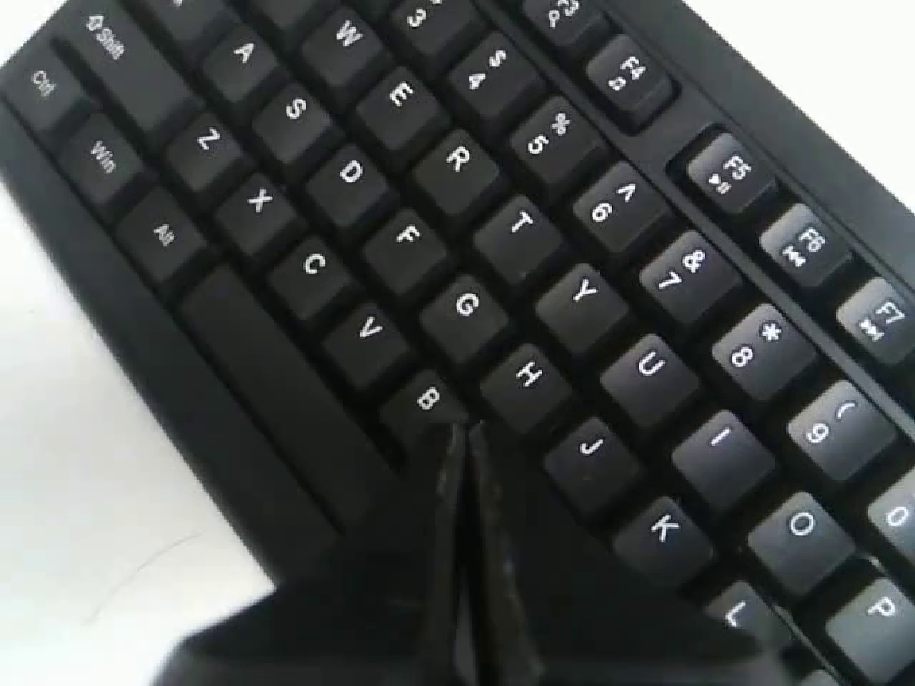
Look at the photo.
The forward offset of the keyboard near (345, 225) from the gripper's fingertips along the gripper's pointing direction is 1.8 inches.
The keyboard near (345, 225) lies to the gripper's left.
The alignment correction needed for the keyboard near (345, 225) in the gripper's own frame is 1.0 inches to the left and 1.5 inches up.
